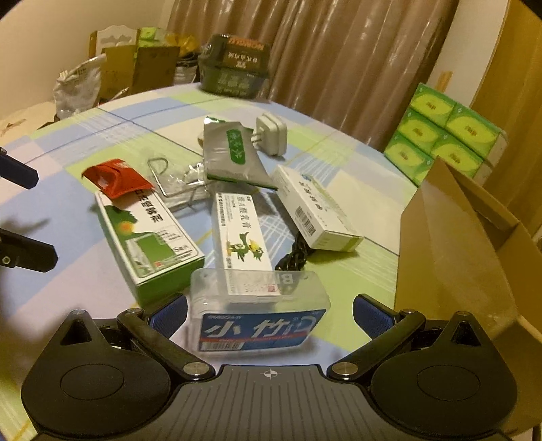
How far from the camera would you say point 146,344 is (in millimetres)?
66

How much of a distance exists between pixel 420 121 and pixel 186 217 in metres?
0.594

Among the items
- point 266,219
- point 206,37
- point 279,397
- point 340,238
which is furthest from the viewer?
point 206,37

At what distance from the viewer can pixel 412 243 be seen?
0.271 meters

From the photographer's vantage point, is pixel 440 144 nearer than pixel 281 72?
Yes

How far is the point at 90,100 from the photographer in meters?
0.814

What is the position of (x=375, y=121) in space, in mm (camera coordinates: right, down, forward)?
(615, -659, 1280)

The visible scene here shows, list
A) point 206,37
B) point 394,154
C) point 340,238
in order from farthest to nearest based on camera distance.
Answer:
point 206,37
point 394,154
point 340,238

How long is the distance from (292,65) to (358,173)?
1.189 meters

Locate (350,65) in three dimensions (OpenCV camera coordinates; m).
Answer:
(0.461, -0.968, 1.167)

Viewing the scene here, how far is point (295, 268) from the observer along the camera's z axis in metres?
0.220

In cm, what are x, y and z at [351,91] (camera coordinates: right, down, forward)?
(47.2, -83.3, 124.7)

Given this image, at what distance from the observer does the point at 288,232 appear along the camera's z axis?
10.85 inches

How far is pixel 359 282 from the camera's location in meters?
0.251

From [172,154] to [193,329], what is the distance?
0.273 meters

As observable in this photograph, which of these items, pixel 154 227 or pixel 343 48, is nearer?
pixel 154 227

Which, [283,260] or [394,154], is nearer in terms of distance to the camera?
[283,260]

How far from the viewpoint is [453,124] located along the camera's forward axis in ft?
1.394

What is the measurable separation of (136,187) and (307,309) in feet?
0.539

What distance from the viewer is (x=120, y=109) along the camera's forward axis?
0.398m

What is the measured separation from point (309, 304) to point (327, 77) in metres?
1.526

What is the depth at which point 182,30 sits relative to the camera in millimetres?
1320

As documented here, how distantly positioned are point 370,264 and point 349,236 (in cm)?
5.4
